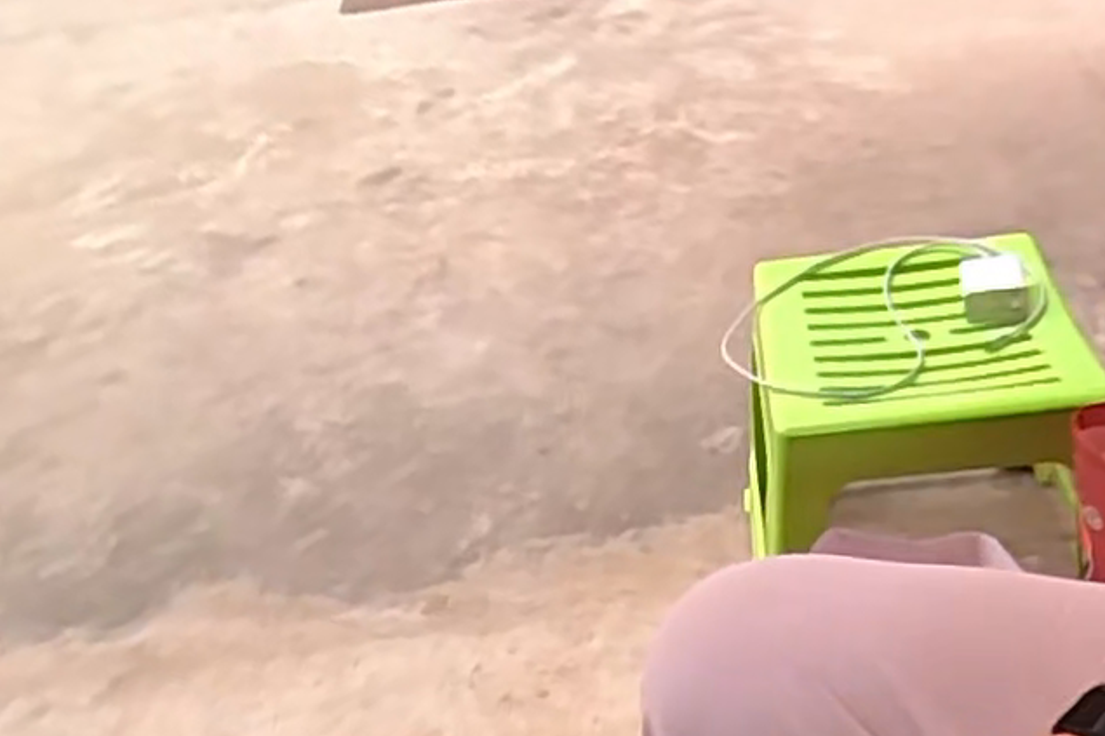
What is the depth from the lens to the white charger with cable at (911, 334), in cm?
95.3
